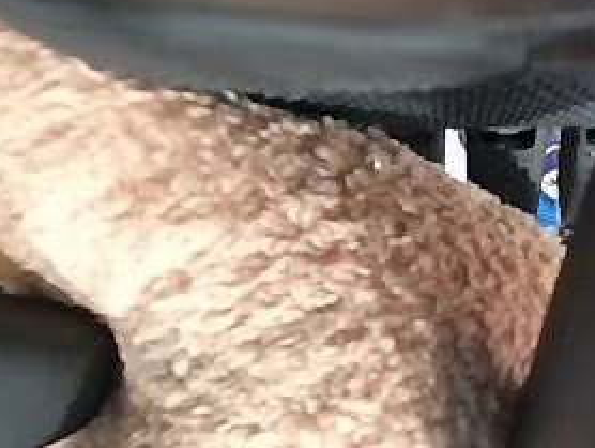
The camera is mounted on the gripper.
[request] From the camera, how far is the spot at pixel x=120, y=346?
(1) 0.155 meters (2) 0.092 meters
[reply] 2
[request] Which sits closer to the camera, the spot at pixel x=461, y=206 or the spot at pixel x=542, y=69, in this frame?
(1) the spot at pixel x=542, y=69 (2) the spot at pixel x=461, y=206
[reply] 1
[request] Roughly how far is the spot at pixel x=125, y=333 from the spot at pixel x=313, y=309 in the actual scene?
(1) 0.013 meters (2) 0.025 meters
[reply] 2
